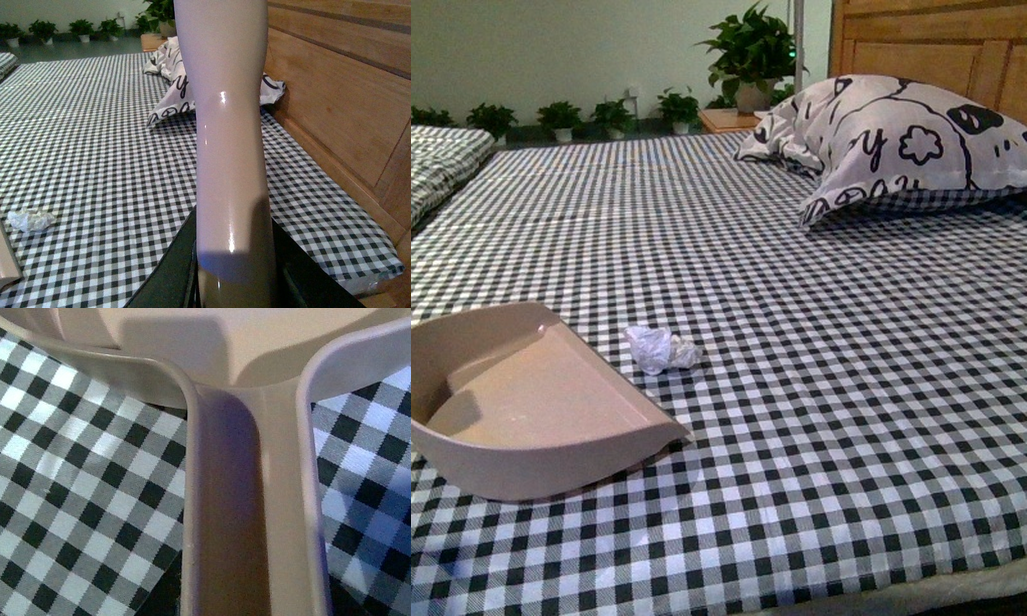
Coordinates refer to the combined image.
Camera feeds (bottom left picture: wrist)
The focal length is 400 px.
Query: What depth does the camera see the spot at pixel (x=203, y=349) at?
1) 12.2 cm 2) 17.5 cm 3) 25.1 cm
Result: 2
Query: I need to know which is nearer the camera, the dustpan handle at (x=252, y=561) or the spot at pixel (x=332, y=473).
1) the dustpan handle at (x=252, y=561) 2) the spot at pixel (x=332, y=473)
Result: 1
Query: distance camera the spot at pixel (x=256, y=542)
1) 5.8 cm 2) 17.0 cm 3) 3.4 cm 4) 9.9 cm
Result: 4
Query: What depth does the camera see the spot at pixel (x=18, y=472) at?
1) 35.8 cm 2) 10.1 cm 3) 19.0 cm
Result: 3
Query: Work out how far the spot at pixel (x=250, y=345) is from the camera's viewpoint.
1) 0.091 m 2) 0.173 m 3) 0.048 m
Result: 2
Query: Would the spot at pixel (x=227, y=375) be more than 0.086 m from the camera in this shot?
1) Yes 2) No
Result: 1
